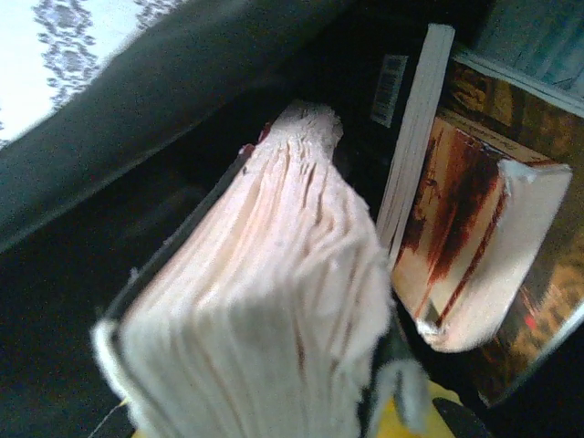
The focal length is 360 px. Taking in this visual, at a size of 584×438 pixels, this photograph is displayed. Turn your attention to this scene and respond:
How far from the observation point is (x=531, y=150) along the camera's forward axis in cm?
13.9

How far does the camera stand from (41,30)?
0.511 meters

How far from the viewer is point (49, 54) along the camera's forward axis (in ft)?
1.707

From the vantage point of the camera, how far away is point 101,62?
1.796 feet

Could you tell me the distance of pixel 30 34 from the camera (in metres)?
0.507

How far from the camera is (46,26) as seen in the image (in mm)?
512

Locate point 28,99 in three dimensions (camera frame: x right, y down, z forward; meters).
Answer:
(-0.388, -0.183, 0.523)

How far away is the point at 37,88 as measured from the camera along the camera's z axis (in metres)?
0.523

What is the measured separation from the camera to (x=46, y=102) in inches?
20.92
